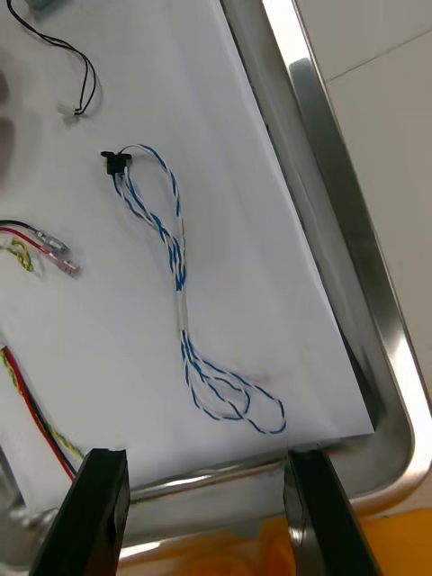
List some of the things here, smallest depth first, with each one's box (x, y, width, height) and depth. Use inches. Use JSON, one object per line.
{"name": "metal tray", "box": [0, 0, 432, 574], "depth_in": 6.4}
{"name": "blue white wire bundle", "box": [112, 144, 174, 291], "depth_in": 7.4}
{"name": "black cable", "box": [13, 361, 63, 115], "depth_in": 8.2}
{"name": "red black wire", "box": [3, 346, 73, 135], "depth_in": 8.2}

